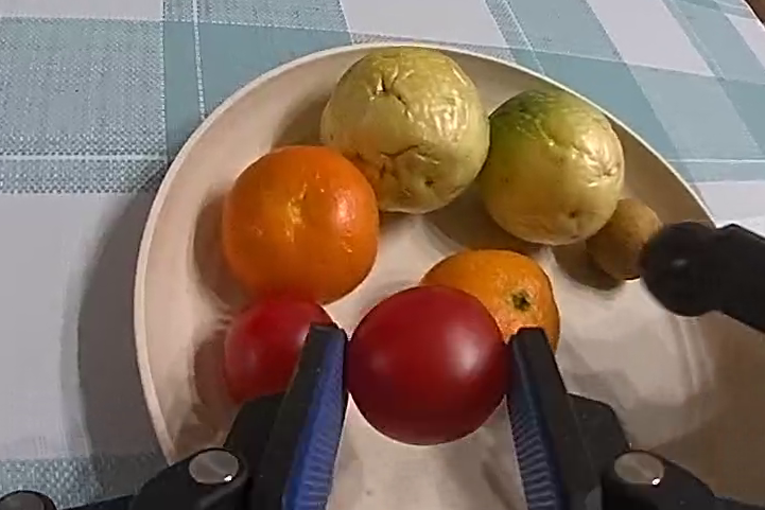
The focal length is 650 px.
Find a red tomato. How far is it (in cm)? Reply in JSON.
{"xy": [430, 359], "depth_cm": 11.3}
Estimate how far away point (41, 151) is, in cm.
20.0
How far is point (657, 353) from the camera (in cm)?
23.4
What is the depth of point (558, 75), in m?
0.34
